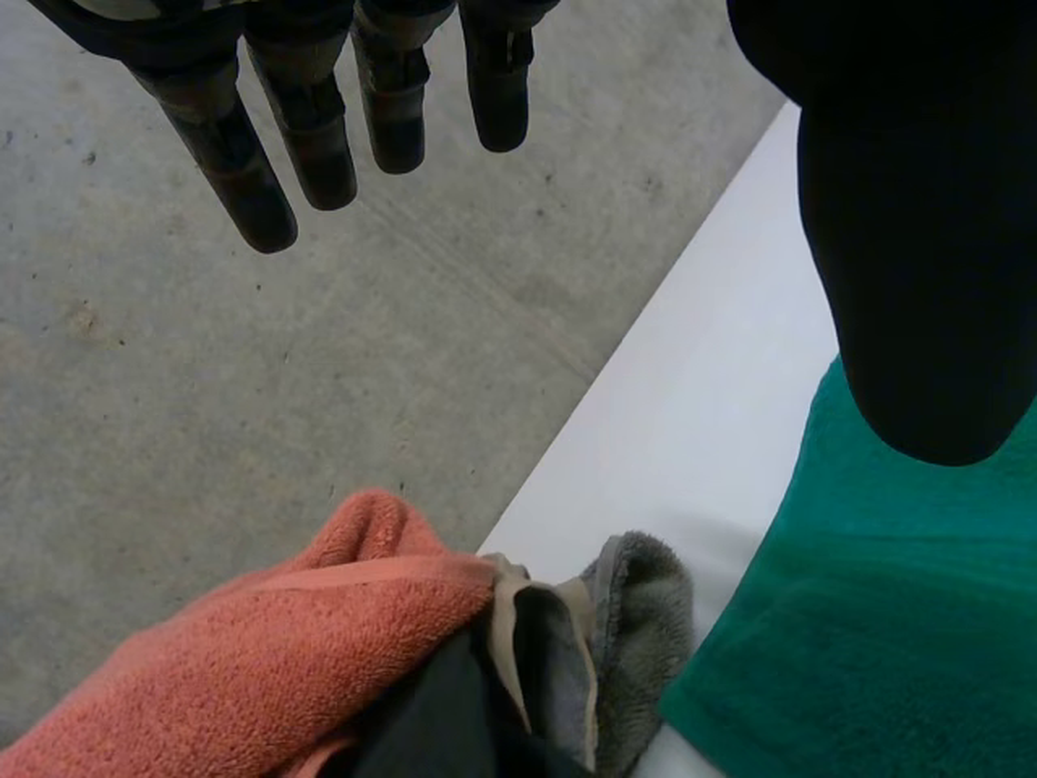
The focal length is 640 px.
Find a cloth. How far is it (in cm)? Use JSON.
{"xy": [639, 582], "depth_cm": 30.8}
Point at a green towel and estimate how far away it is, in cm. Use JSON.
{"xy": [869, 652], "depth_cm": 22.1}
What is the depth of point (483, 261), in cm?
64.5
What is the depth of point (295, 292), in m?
0.59
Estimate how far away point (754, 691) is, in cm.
24.7
